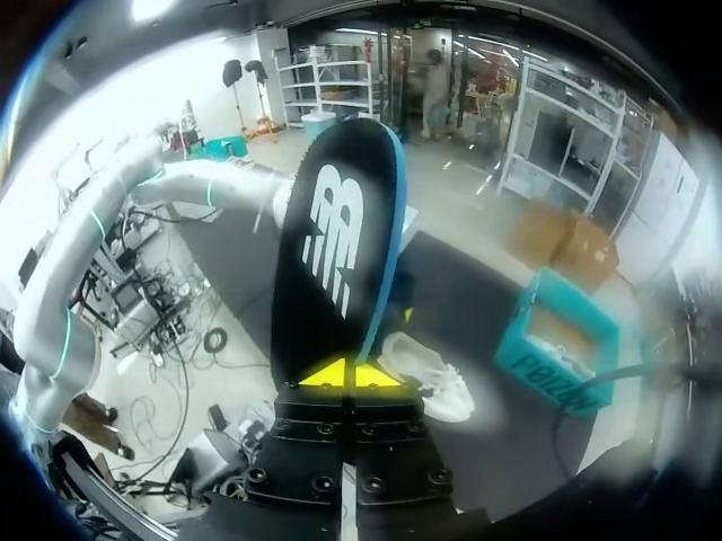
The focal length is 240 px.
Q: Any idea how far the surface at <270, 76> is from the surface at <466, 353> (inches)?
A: around 208.4 inches
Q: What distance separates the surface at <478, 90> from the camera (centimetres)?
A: around 297.4 centimetres
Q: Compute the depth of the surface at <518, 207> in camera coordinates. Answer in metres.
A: around 2.244 metres
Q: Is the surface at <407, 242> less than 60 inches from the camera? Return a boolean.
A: true
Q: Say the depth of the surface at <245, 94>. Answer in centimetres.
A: around 319.5 centimetres
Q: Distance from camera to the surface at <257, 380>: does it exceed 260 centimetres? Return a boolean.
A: false
